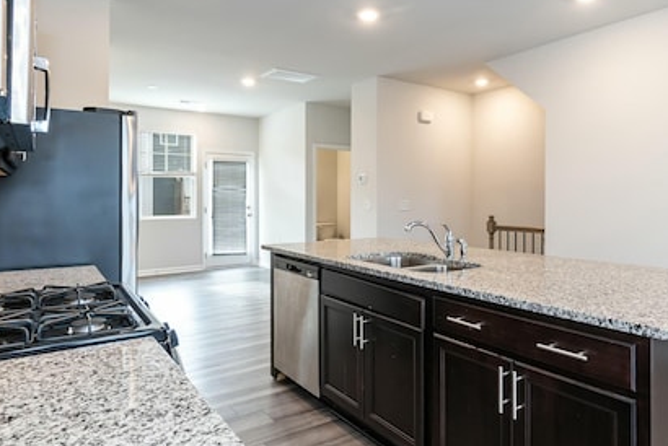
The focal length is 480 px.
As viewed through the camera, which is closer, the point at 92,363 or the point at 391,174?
the point at 92,363

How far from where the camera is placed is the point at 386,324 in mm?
2212

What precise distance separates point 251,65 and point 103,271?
3.43m

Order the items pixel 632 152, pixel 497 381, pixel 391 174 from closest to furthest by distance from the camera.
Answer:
pixel 497 381
pixel 632 152
pixel 391 174

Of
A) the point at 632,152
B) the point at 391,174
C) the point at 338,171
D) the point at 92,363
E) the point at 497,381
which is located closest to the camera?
the point at 92,363

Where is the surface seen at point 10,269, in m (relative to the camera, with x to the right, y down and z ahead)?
(-1.45, 0.20, 2.32)

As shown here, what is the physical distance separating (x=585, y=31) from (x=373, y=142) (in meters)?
2.50

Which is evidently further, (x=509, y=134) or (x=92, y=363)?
(x=509, y=134)

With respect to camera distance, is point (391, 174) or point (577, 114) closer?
point (577, 114)

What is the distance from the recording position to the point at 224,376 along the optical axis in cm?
340

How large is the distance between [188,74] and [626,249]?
4952mm

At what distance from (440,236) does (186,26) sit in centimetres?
373

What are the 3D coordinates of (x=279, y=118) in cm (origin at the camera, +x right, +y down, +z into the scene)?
(-87, -175, 793)

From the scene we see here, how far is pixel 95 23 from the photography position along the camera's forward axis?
354 cm

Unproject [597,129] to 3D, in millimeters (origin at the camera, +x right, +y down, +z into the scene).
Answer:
(2247, -802, 3856)

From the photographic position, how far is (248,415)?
2.80 m

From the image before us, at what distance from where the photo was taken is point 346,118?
24.7 feet

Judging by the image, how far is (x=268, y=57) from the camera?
494 cm

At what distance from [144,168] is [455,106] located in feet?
16.1

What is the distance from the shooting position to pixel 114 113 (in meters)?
2.56

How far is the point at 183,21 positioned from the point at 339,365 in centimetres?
306

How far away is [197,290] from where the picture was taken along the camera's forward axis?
256 inches

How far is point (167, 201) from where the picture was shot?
808 centimetres
